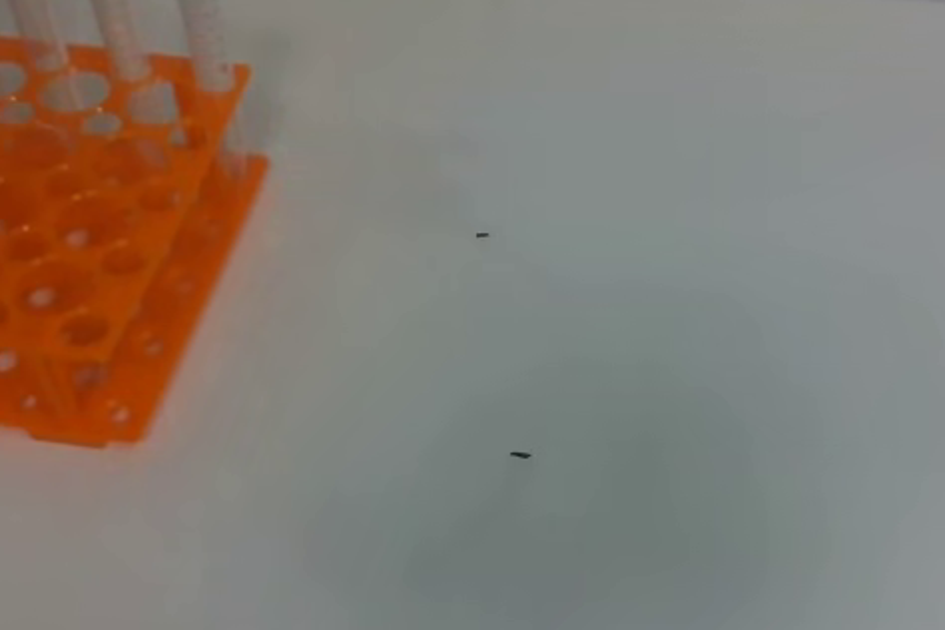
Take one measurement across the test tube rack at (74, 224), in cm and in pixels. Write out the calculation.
Physical size ≈ 15.8 cm
Opposite edges: (49, 439), (93, 49)
Size in the image = √((93 - 49)² + (439 - 49)²) = 392 px
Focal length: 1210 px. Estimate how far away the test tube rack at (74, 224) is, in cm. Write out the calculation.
Depth = focal length × physical size / size in the image = 1210 × 15.8 / 392 = 48.8 cm
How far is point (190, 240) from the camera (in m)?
0.523
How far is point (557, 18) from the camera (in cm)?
65.0
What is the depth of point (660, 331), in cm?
50.8
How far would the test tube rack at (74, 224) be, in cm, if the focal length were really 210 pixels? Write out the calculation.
Depth = focal length × physical size / size in the image = 210 × 15.8 / 392 = 8.5 cm
